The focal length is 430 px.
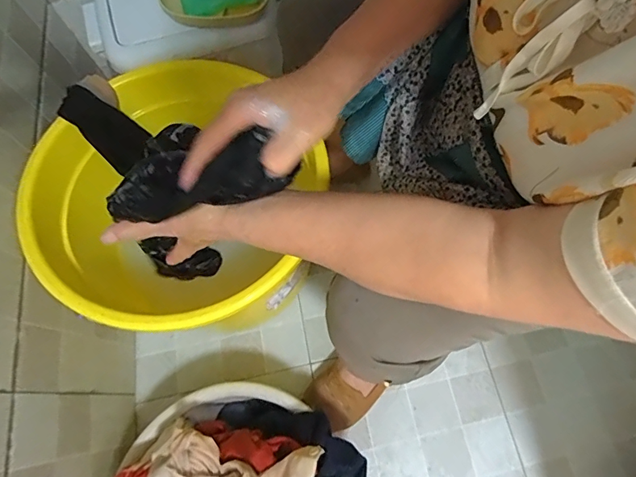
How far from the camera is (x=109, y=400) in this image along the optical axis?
0.693 meters

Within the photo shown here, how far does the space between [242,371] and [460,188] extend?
52.9 cm

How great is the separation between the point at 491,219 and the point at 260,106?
0.599 ft

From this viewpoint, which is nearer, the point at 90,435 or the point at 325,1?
the point at 325,1

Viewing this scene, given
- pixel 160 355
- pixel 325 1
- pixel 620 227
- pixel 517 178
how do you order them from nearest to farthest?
1. pixel 620 227
2. pixel 517 178
3. pixel 325 1
4. pixel 160 355

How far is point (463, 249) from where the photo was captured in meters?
0.282

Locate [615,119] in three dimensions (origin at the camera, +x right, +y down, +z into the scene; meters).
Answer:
(0.162, -0.065, 0.218)

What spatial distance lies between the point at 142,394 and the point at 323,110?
2.154 feet

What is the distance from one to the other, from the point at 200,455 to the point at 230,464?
38mm

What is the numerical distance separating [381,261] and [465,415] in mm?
537

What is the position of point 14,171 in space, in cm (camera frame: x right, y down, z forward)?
(-37.5, -8.6, 55.7)

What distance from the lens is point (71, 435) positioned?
0.589 meters

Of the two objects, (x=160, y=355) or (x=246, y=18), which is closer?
(x=246, y=18)

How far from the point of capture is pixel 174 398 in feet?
2.542

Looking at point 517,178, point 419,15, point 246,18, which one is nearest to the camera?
point 517,178

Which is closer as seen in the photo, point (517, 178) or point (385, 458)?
point (517, 178)

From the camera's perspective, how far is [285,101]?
304 millimetres

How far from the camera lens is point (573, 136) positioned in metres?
0.240

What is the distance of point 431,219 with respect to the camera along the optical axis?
11.94 inches

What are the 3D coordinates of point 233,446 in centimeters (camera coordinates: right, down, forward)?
(-10.5, 26.2, 57.4)

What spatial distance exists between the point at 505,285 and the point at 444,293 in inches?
1.61

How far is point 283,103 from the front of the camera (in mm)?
303

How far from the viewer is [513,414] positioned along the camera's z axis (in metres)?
0.714
